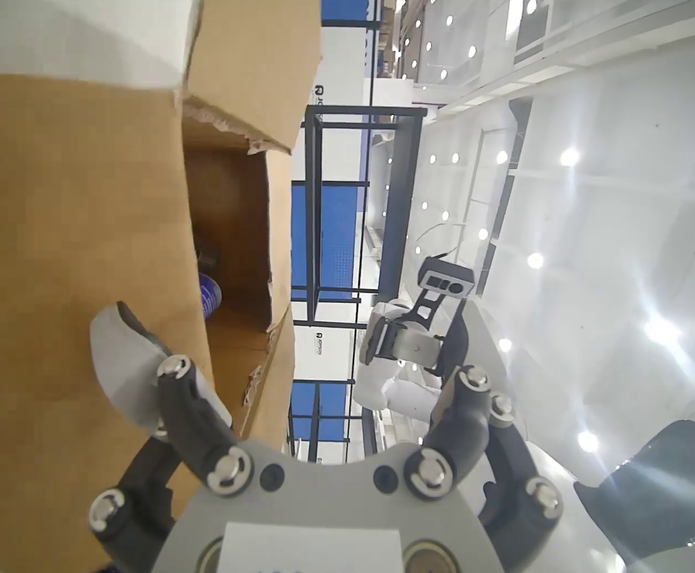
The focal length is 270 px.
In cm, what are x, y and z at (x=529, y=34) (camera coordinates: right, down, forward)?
(275.4, -379.7, 383.8)

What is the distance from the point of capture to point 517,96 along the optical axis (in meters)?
4.64

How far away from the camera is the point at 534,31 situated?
376.9cm

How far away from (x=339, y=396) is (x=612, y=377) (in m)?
4.04

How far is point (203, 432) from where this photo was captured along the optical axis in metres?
0.07

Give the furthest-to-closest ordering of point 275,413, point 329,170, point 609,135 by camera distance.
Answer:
point 609,135
point 329,170
point 275,413

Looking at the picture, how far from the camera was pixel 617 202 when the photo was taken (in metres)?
3.65

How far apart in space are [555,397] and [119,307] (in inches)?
234.21

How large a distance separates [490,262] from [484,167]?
1881 mm

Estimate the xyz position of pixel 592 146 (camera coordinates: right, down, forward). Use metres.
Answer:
(3.567, -2.038, 3.830)

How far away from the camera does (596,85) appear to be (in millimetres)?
3670

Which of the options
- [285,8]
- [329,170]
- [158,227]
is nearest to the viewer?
[158,227]

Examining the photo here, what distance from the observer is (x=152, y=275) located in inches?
4.12

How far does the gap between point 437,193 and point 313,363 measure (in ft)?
16.24

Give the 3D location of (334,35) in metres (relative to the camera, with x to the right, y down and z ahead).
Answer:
(-0.115, -2.326, 2.383)

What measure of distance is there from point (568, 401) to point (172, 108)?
5.94m

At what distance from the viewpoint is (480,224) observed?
553.7cm

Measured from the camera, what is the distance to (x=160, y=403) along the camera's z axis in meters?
0.07

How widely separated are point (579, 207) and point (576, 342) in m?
2.10

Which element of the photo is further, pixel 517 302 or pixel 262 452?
pixel 517 302

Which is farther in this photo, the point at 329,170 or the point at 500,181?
the point at 500,181

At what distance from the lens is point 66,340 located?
0.08 meters

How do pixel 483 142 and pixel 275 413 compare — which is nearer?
pixel 275 413
